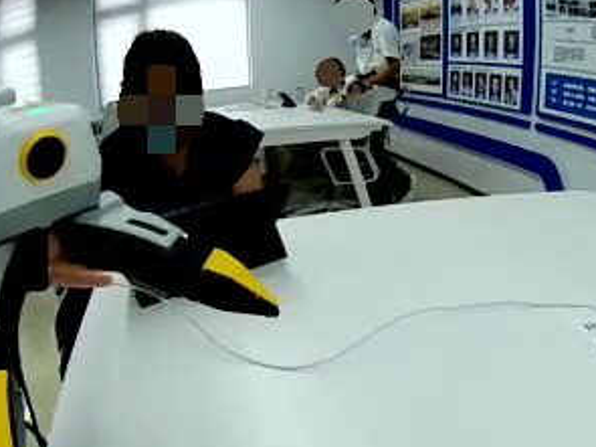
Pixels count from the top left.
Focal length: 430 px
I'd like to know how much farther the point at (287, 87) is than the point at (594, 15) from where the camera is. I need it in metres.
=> Around 2.72 meters
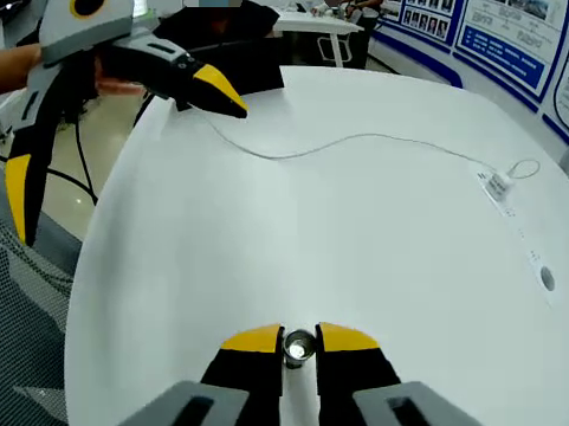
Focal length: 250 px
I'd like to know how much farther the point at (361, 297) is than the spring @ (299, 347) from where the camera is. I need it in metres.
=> Around 0.08 meters
